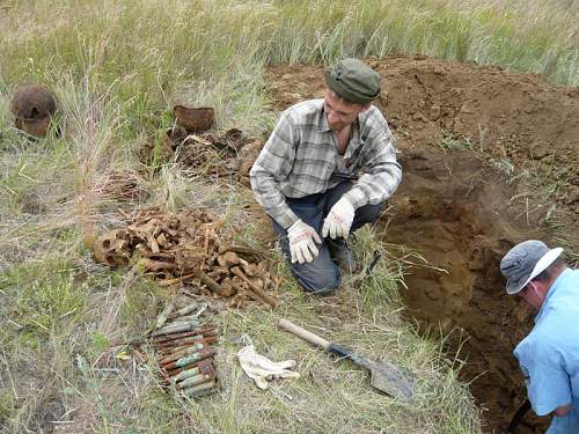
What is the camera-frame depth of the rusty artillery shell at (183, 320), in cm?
323.2
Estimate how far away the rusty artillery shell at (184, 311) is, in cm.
326.4
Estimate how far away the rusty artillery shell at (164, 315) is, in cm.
318.5
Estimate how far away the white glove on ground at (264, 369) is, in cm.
308.4
